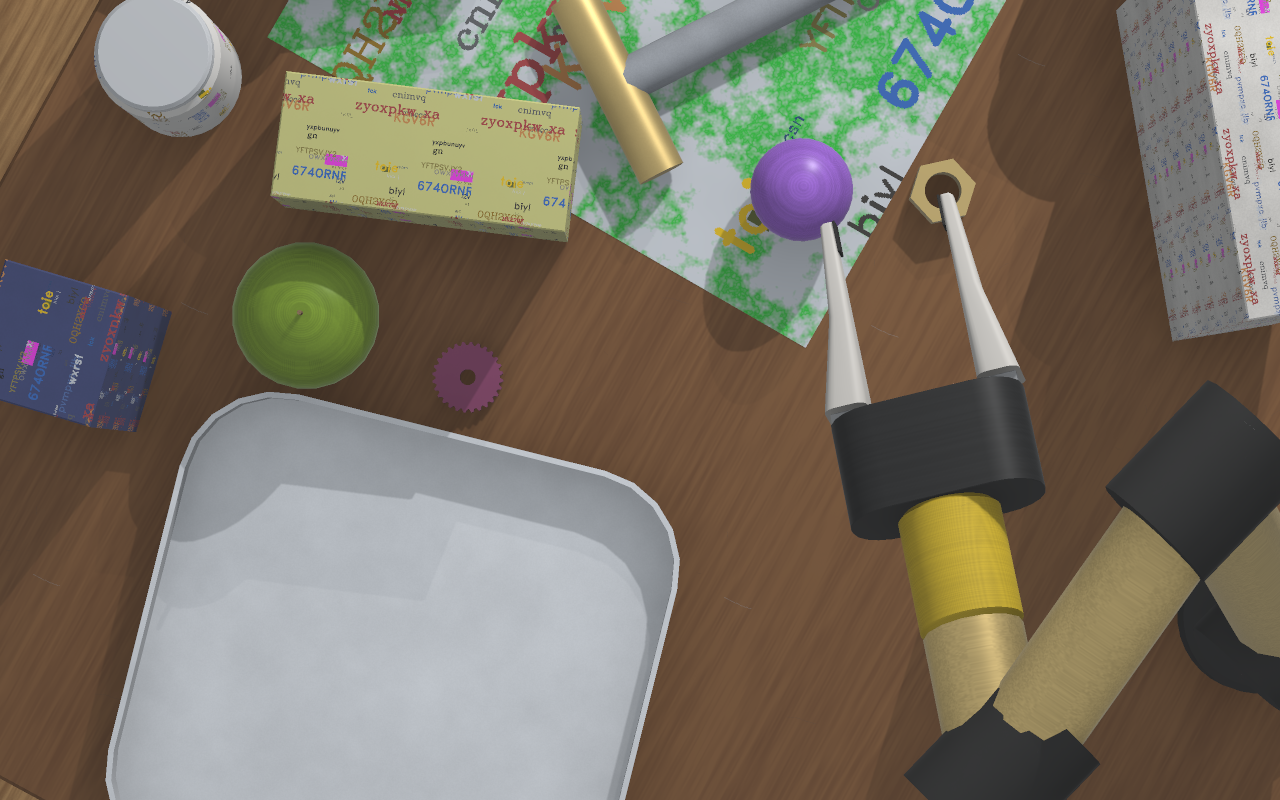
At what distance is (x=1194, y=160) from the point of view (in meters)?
2.198

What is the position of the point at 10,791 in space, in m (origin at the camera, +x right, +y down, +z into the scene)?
(-0.485, 0.301, 3.326)

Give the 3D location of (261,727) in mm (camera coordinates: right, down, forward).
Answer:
(-210, 182, 2399)

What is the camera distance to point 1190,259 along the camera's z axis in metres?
2.275

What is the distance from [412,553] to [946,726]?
45.2 cm

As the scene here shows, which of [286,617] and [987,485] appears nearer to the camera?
[987,485]

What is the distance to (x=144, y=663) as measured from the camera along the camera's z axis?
2.400 m

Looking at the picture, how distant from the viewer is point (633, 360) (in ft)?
7.895

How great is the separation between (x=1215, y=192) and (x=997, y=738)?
0.312 m

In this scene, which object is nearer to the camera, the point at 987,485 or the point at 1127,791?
the point at 987,485

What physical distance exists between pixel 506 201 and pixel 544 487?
18.1cm

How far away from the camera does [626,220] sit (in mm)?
2408

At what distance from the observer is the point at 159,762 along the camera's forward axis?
2.399 m

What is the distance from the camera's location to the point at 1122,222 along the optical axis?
2.408 meters

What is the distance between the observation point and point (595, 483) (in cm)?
240.2

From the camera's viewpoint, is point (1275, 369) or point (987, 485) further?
point (1275, 369)

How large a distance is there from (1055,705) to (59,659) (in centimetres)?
64.7
